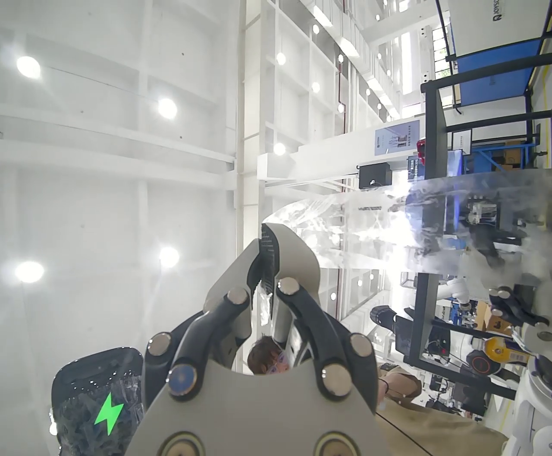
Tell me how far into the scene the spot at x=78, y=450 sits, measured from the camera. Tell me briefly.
Close to 26.4cm.
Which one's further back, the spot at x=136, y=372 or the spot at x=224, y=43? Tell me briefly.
the spot at x=224, y=43
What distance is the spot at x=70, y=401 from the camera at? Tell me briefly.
30.4cm, roughly.
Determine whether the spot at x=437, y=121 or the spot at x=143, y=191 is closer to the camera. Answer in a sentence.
The spot at x=437, y=121 is closer.
